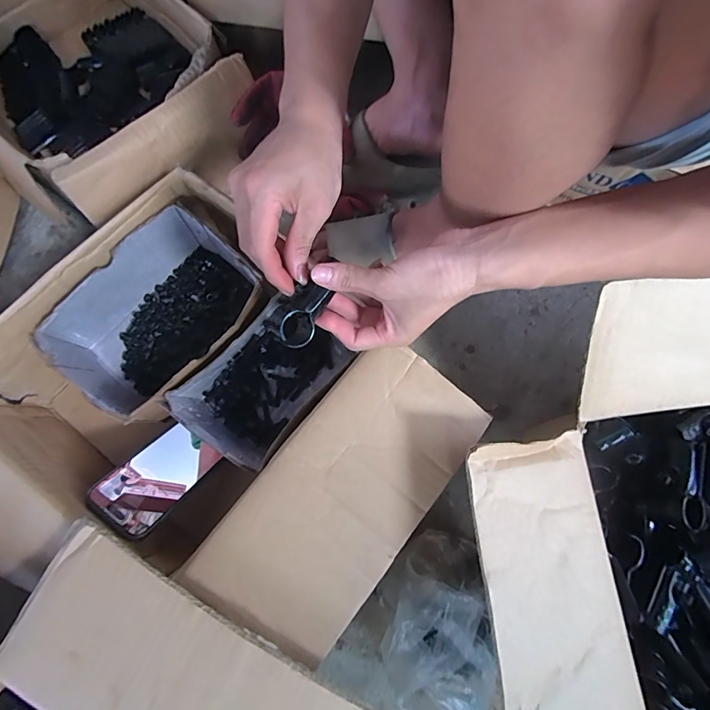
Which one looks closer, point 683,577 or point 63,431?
point 683,577

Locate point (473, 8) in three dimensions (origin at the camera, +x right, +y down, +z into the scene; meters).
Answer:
(0.054, -0.159, 0.183)

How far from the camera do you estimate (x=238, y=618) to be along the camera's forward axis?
352mm

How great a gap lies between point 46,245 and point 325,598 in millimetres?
575

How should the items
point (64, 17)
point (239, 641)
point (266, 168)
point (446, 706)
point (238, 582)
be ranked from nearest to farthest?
point (266, 168) → point (239, 641) → point (238, 582) → point (446, 706) → point (64, 17)

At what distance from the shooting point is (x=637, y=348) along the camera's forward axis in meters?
0.362

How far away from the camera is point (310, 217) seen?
317mm

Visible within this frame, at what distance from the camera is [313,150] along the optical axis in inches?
11.96

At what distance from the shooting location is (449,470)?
385mm

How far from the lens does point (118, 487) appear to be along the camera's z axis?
41.1 centimetres

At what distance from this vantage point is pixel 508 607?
1.021 feet

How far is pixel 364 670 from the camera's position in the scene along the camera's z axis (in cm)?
46.4

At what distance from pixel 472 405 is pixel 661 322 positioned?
174 mm

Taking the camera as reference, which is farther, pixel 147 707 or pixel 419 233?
pixel 419 233

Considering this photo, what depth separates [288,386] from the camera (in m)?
0.516

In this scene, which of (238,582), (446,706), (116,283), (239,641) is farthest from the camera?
(116,283)

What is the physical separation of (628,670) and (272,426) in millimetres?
396

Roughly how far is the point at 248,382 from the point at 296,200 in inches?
10.54

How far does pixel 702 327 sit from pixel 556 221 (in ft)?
0.571

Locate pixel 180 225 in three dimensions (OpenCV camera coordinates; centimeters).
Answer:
(-20.9, -15.7, 49.2)

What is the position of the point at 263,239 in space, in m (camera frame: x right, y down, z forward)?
(-0.067, -0.084, 0.299)

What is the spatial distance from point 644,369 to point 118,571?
47.5 cm

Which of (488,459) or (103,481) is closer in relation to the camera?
(488,459)
